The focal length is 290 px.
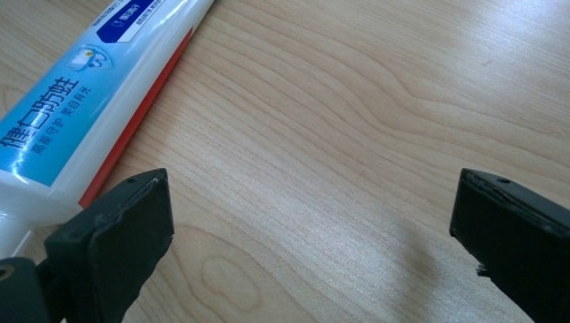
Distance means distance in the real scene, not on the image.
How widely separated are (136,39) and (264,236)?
10.3 centimetres

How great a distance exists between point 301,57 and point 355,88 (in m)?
0.036

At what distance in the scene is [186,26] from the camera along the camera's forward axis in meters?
0.155

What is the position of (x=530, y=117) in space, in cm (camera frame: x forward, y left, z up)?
(13.9, -11.8, 2.1)

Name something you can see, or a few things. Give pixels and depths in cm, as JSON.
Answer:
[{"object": "counter", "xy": [375, 135], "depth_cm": 13.6}]

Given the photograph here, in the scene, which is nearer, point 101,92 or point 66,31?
point 101,92

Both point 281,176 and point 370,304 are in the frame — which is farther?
point 281,176

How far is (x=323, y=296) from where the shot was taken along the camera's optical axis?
103 mm

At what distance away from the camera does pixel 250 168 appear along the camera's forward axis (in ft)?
0.423

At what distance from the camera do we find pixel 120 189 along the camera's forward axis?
0.074 meters

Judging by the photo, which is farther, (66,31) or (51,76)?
(66,31)

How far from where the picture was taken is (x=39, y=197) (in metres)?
0.093

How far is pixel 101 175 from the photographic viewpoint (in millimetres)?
113

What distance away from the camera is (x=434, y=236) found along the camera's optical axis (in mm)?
113

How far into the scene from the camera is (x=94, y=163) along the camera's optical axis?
0.107 meters

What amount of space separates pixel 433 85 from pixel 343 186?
0.077 metres

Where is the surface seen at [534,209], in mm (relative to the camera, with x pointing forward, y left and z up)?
(63, -55, -10)

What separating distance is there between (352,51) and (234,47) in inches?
2.66
